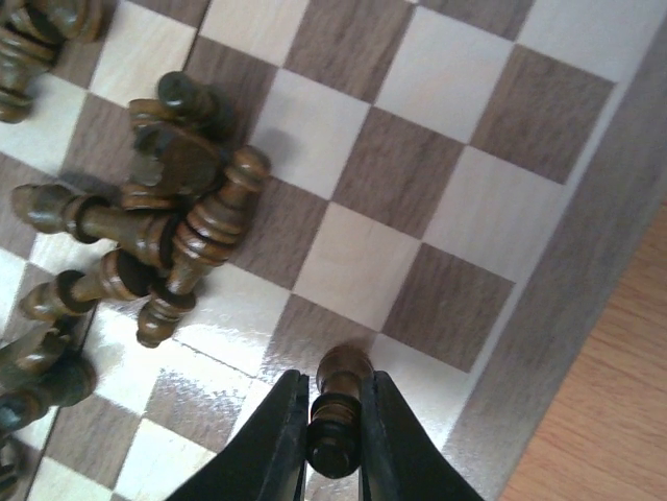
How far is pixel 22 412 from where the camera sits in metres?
0.12

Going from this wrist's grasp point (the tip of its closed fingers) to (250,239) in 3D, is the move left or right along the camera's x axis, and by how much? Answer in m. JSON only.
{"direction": "left", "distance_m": 0.027}

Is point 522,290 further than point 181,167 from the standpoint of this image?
Yes

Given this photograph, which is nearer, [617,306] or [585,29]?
[585,29]

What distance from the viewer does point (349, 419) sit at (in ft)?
0.29

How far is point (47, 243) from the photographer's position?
13.7 cm

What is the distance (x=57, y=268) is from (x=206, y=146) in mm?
77

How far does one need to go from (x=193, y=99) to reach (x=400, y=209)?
0.209ft

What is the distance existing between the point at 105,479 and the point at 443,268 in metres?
0.14

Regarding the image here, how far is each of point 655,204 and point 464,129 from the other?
5.6 cm

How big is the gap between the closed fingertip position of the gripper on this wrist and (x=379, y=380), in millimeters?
15

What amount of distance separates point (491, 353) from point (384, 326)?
1.29 inches

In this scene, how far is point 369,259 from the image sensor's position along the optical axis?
0.405 ft

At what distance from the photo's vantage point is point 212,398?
0.438ft

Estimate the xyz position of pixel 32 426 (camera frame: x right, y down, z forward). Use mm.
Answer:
(-107, 63, 144)

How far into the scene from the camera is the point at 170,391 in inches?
5.33

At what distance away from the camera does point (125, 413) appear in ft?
0.45

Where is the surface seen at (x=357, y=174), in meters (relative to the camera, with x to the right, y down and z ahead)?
(0.007, -0.022, 0.122)

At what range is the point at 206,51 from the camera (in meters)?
0.12

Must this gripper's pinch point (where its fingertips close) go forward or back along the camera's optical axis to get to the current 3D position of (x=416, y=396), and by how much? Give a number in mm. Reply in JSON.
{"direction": "forward", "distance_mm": 29}

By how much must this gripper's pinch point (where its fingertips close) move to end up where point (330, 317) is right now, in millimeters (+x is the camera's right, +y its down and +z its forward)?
(-2, -11, 31)

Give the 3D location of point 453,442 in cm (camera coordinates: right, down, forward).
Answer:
(3.7, 6.0, 12.5)

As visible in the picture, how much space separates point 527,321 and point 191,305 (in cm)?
10.0

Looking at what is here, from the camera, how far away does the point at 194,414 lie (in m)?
0.14
